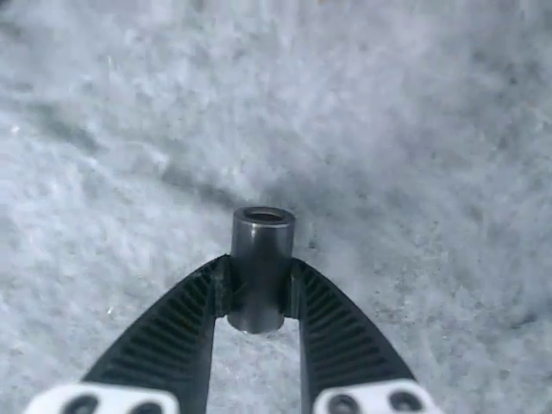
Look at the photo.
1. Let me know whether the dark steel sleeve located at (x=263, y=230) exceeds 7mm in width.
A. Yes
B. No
A
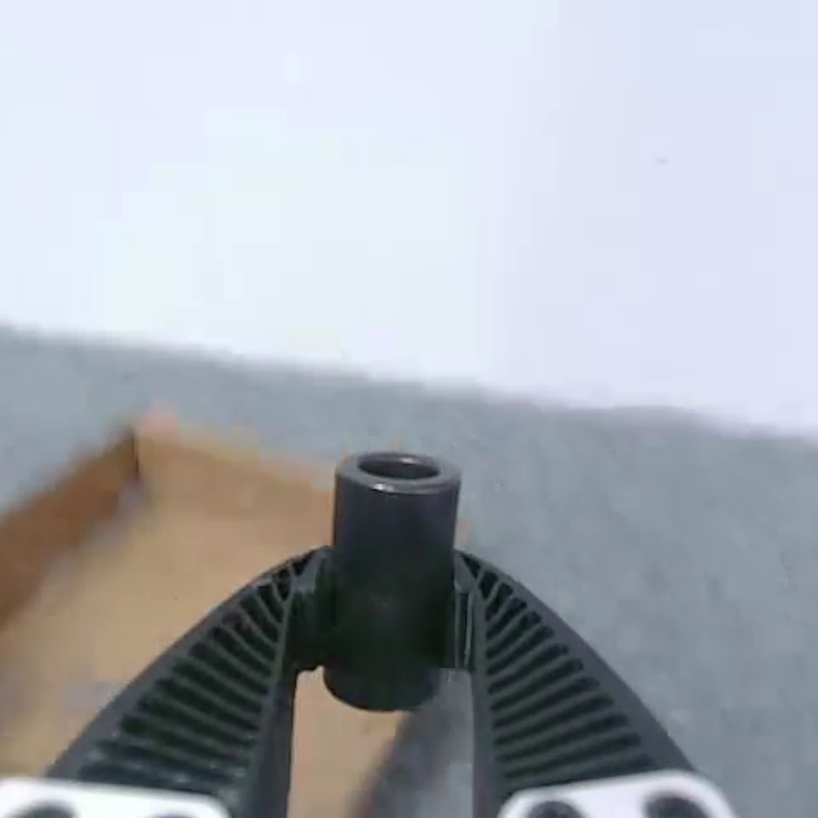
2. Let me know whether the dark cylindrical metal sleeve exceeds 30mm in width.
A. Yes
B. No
B
